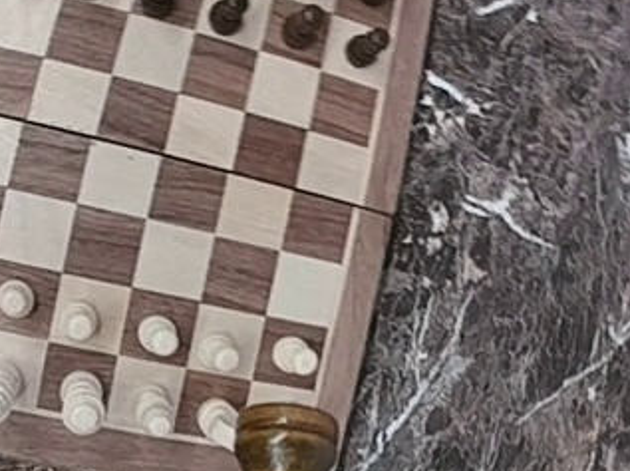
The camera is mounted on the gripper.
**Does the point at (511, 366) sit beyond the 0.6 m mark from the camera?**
no

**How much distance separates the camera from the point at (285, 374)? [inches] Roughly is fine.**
12 in

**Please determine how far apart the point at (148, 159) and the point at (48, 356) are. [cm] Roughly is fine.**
9 cm

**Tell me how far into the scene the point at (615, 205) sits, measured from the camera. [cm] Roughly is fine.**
41 cm

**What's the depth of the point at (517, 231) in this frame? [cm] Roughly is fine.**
38 cm

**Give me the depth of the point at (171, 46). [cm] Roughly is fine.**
29 cm

